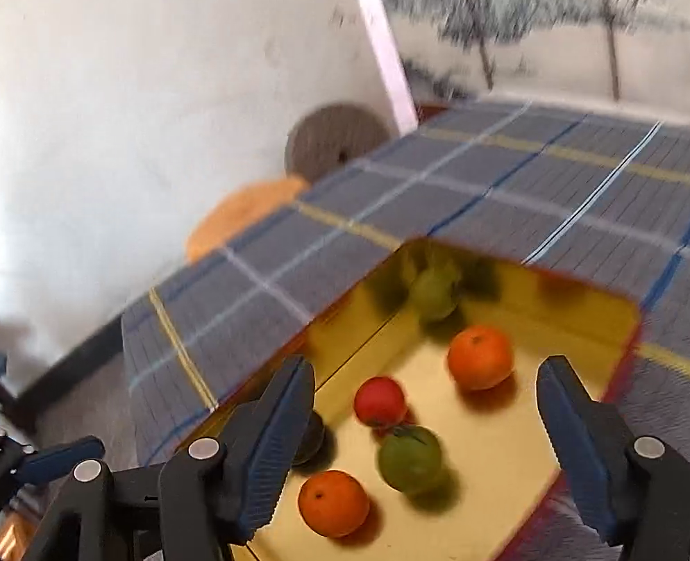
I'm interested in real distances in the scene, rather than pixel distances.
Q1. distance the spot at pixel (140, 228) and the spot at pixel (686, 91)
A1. roughly 71.3 inches

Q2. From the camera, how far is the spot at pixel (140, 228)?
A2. roughly 61.0 inches

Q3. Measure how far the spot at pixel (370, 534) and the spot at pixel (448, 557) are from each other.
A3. roughly 1.8 inches

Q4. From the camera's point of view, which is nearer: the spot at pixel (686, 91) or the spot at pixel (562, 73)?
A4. the spot at pixel (686, 91)

